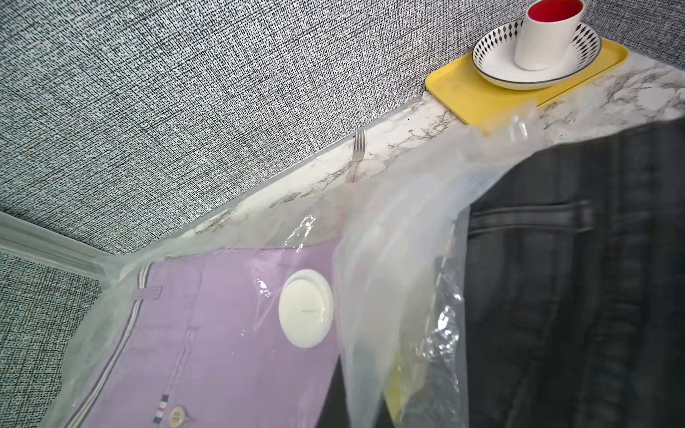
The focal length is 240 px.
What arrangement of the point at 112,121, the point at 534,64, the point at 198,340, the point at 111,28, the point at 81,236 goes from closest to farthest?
1. the point at 198,340
2. the point at 111,28
3. the point at 112,121
4. the point at 534,64
5. the point at 81,236

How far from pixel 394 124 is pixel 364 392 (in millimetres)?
501

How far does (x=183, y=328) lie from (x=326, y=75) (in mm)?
443

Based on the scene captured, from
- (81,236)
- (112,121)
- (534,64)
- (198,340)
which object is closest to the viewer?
(198,340)

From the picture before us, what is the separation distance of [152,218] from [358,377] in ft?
2.040

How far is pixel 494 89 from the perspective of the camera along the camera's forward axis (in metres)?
0.465

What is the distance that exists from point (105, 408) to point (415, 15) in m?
0.678

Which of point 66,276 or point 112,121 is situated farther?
point 66,276

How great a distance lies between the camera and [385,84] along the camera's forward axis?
0.514 m

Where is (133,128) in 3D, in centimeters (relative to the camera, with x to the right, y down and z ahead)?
(-36.9, -14.3, 40.7)

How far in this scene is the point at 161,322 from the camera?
25.8 cm

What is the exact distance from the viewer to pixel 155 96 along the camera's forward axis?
0.389 meters

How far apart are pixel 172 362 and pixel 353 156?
0.400 m

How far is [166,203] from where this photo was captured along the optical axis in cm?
51.0

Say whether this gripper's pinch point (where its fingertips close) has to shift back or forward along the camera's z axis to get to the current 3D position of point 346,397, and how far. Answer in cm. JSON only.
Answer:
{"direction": "back", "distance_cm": 2.9}

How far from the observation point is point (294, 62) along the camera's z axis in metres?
0.429

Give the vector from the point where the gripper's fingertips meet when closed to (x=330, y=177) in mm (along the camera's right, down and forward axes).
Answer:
(-39, -126, 383)

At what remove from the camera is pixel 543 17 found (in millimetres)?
427

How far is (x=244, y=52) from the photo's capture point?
0.394m

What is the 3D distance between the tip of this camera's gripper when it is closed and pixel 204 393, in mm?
202

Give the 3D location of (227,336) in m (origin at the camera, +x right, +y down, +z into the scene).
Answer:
(-0.120, 0.109, 0.234)

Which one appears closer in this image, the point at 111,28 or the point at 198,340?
the point at 198,340

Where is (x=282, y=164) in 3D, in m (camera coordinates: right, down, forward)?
(-0.154, -0.114, 0.547)

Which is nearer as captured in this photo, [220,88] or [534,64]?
[220,88]

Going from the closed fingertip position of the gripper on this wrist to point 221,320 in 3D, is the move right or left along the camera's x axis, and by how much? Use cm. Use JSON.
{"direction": "left", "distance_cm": 13.1}

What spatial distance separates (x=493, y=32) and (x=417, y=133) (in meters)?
0.267

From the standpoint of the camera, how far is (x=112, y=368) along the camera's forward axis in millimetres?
249
